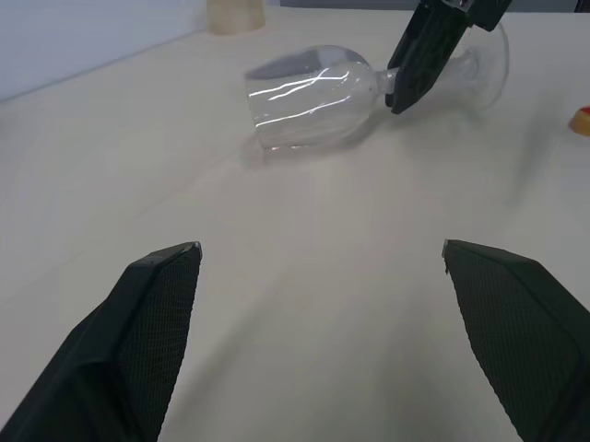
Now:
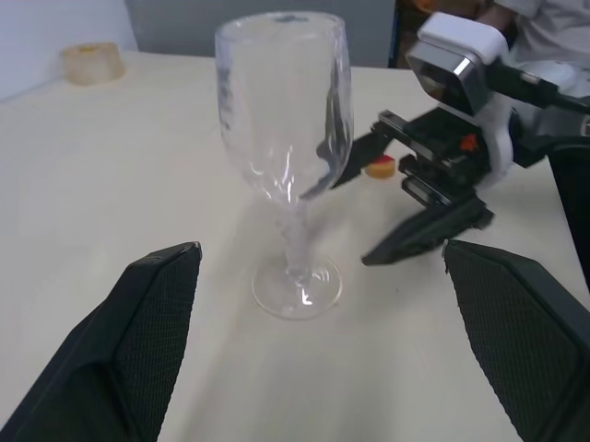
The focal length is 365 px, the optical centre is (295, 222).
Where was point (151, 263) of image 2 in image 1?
on the gripper
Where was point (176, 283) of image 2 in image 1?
on the gripper
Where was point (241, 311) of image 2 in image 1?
[380, 275]
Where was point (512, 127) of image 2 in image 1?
out of view
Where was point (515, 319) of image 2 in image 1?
on the gripper
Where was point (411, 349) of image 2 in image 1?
out of view
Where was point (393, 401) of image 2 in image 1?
out of view
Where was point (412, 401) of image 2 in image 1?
out of view
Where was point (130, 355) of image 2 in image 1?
on the gripper
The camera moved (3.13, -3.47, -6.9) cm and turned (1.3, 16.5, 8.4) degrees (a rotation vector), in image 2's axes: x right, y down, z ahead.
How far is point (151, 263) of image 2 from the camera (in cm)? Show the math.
In image 1: it moves with the camera, so can't triangulate
Depth ≈ 7.9 cm
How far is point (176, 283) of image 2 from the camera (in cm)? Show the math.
In image 1: it moves with the camera, so can't triangulate
Depth ≈ 8.4 cm
